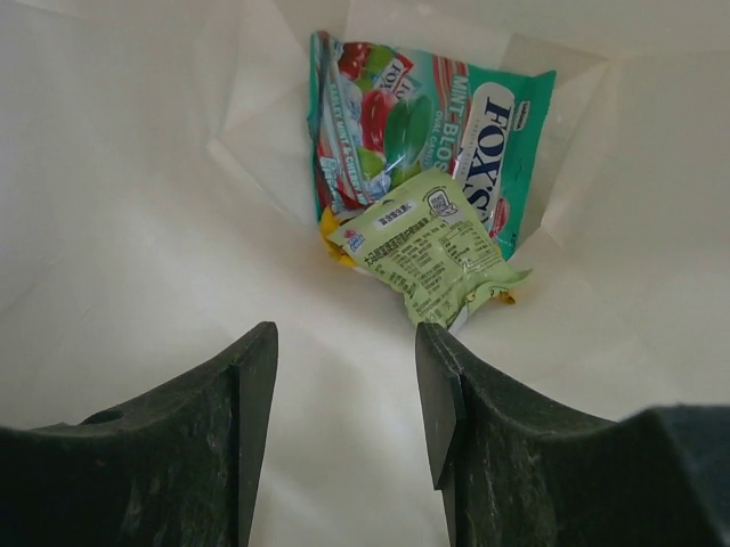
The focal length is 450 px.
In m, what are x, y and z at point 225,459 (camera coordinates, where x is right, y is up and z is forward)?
(-0.029, -0.037, 0.090)

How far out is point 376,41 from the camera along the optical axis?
0.306 meters

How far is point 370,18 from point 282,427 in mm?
270

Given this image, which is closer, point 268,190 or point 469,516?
point 469,516

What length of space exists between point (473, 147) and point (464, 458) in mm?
260

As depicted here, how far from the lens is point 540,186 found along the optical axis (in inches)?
12.96

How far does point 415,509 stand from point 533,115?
256 millimetres

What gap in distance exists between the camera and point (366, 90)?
30.7cm

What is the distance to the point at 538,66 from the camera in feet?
0.990

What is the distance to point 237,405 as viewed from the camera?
3.90 inches

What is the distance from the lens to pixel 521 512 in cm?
6.0

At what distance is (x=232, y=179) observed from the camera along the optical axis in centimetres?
32.4

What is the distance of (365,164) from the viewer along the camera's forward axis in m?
0.308

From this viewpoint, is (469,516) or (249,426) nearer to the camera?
(469,516)

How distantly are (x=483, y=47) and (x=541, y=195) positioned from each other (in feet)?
0.367

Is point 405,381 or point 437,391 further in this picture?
point 405,381

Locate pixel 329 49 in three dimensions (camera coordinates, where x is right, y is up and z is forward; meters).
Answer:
(-0.026, 0.156, 0.309)

